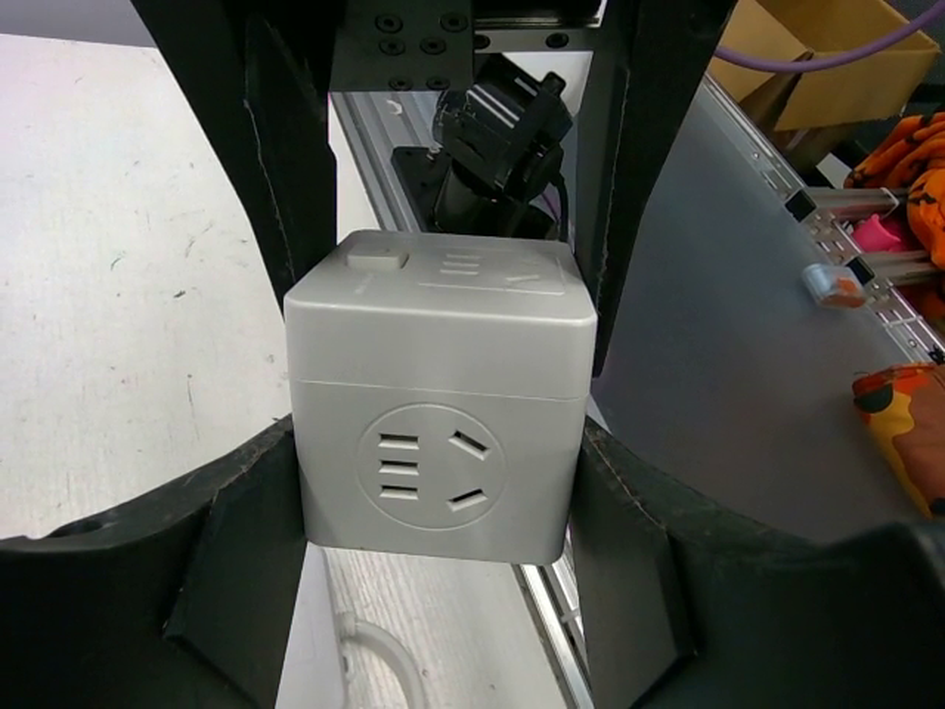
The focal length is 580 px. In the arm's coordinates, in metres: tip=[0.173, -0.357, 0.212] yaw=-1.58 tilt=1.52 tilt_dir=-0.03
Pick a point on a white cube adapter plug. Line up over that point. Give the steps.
White cube adapter plug: at (440, 347)
Spot straight below the gripper: (440, 425)
Offset right in the image ≈ -0.012 m
Offset up in the image ≈ -0.010 m (measured in the arm's xy plane; from this camera angle, the point appears above the landing spot)
Image right, in the arm's axes = (cos(yaw), sin(yaw)) = (cos(-1.58), sin(-1.58)) = (-0.009, -1.000)
Image up, in the arm's axes = (-sin(yaw), cos(yaw)) = (1.000, -0.009)
Move = offset right · image right + offset up · image up = -0.012 · (-0.009, -1.000) + (-0.010) · (1.000, -0.009) = (-0.010, 0.012) m
New position = tip + move = (0.173, -0.357) + (-0.010, 0.012) = (0.163, -0.345) m
Distance to move = √((-0.010)² + 0.012²) = 0.016 m
Lined up before the move (within 0.02 m)? 0.016 < 0.02, so yes
